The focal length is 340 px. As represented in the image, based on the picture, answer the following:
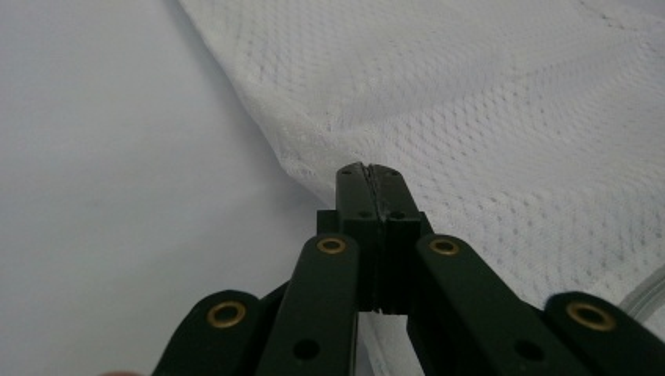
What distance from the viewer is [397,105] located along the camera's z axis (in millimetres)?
197

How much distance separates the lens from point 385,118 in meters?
0.194

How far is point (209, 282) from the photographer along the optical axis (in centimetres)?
14.6

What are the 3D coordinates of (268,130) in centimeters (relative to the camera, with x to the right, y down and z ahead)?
(-3.2, -2.9, 17.0)

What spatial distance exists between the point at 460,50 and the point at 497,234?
0.122 m

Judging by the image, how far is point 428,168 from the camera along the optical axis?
0.607ft

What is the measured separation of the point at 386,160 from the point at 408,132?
0.082 feet

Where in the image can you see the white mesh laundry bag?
(485,101)

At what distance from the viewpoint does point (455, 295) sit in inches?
2.43

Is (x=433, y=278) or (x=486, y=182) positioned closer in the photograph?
(x=433, y=278)

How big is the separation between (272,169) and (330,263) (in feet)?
0.368

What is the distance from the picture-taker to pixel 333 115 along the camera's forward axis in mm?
182

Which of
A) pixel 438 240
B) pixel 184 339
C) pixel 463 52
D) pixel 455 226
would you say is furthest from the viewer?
pixel 463 52

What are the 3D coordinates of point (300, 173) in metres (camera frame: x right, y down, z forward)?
(-0.016, -0.007, 0.164)

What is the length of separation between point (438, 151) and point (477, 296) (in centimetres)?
14.1

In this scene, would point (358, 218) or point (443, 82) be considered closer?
point (358, 218)

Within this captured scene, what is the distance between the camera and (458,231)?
0.547 ft

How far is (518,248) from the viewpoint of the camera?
6.67 inches
